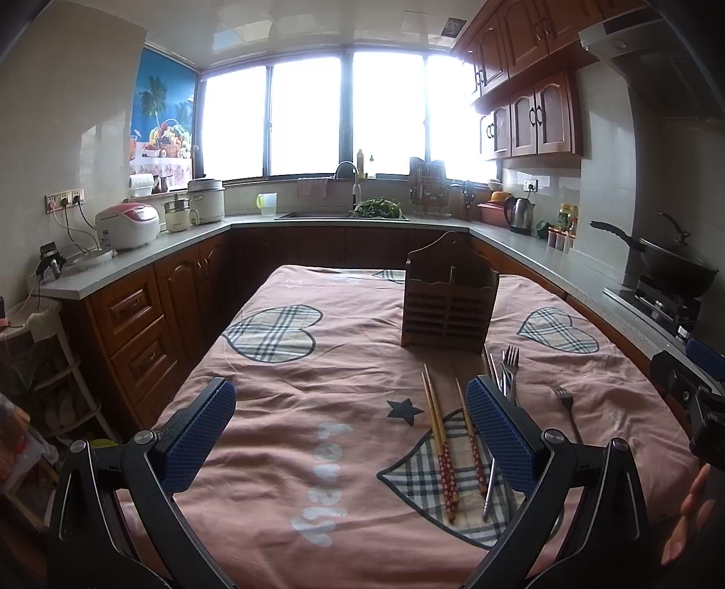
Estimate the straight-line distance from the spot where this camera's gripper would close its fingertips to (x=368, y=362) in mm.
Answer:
285

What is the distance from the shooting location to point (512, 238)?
4.085 ft

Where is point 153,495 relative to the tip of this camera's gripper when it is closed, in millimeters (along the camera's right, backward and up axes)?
(-45, 90, -11)

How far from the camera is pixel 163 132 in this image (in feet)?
4.956

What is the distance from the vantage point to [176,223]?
1355 millimetres

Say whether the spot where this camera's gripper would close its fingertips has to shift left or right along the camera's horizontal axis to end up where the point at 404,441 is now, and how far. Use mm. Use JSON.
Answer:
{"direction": "right", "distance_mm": 61}

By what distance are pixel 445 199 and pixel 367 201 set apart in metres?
0.548

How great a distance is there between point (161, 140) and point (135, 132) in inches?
12.74

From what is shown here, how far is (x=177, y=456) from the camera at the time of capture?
0.200ft

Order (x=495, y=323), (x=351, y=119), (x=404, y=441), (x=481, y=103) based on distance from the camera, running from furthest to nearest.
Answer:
(x=351, y=119)
(x=481, y=103)
(x=495, y=323)
(x=404, y=441)

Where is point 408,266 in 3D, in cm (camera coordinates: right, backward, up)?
(8.9, -41.0, 4.6)

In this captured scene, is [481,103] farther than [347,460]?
Yes

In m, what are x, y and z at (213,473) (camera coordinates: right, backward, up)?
(-0.135, -0.215, -0.176)

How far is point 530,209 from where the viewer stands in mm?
1385

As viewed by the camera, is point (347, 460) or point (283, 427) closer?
point (347, 460)

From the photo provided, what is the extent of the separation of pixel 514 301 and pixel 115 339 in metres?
1.248

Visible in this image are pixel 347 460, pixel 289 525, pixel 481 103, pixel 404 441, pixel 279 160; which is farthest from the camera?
pixel 279 160

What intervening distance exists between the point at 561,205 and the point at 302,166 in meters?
1.921

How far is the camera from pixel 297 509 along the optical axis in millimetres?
189

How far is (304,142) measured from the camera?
204.5 cm

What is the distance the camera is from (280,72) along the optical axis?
1.790 metres

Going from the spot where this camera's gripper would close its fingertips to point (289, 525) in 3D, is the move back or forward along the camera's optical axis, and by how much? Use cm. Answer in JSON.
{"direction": "forward", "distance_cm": 4.1}

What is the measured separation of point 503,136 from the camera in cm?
135.9

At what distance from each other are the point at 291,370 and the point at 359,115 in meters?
2.225

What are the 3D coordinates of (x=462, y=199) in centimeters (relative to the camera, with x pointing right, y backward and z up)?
(80.2, -177.3, 69.2)

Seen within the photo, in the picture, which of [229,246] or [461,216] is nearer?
[229,246]

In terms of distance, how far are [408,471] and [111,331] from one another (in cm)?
99.4
